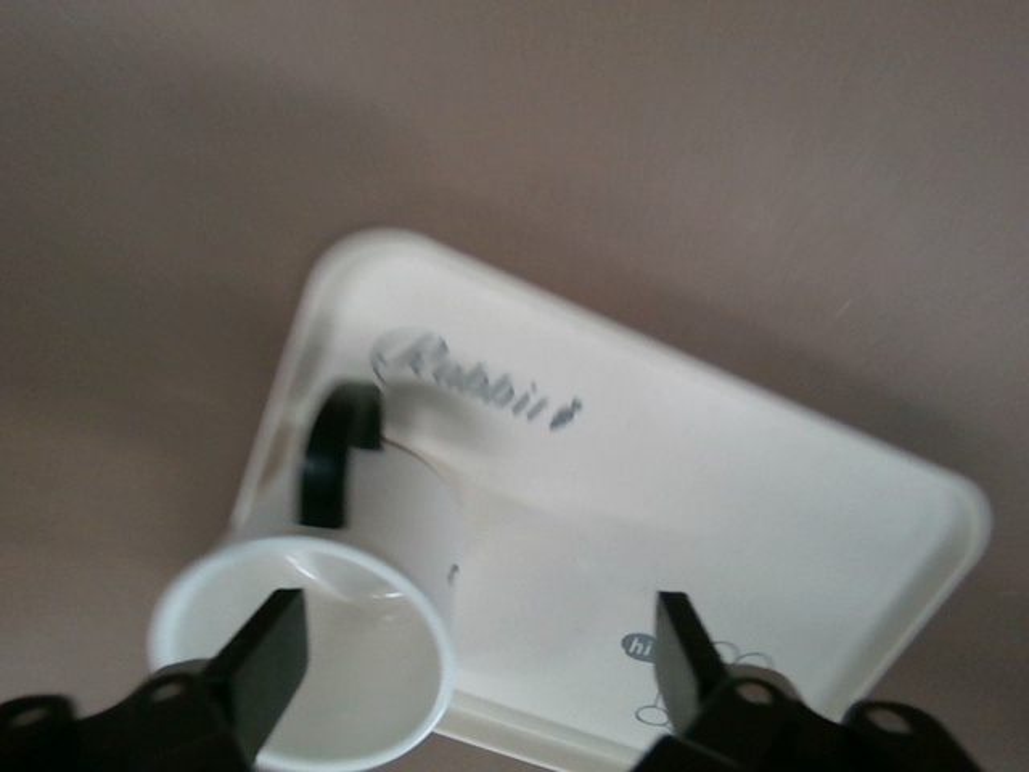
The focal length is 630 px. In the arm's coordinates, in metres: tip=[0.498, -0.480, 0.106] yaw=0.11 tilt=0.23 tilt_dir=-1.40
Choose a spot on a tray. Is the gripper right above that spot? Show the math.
Tray: pixel (724, 483)
Where the gripper would land: (491, 461)
Error right in the picture ~ 0.099 m
Error up in the picture ~ -0.012 m
Picture right, in the arm's axes = (cos(yaw), sin(yaw)) = (cos(0.11), sin(0.11)) = (0.994, 0.110)
Picture up, in the arm's axes = (-sin(yaw), cos(yaw)) = (-0.110, 0.994)
Move = error right * picture right + error up * picture up = 0.099 * (0.994, 0.110) + (-0.012) * (-0.110, 0.994) = (0.100, -0.001) m
Goal = tip + move = (0.498, -0.480) + (0.100, -0.001) = (0.598, -0.481) m
Distance to move = sqrt(0.100**2 + (-0.001)**2) = 0.100 m
Lined up (within 0.02 m)? 0.100 >= 0.02, so no
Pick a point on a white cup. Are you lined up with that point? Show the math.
White cup: pixel (401, 515)
Where the gripper would land: (491, 461)
Error right in the picture ~ -0.030 m
Error up in the picture ~ 0.003 m
Picture right, in the arm's axes = (cos(yaw), sin(yaw)) = (cos(0.11), sin(0.11)) = (0.994, 0.110)
Picture up, in the arm's axes = (-sin(yaw), cos(yaw)) = (-0.110, 0.994)
Move = error right * picture right + error up * picture up = -0.030 * (0.994, 0.110) + 0.003 * (-0.110, 0.994) = (-0.030, 0.000) m
Goal = tip + move = (0.498, -0.480) + (-0.030, 0.000) = (0.468, -0.480) m
Distance to move = sqrt((-0.030)**2 + 0.000**2) = 0.030 m
Lined up (within 0.02 m)? 0.030 >= 0.02, so no
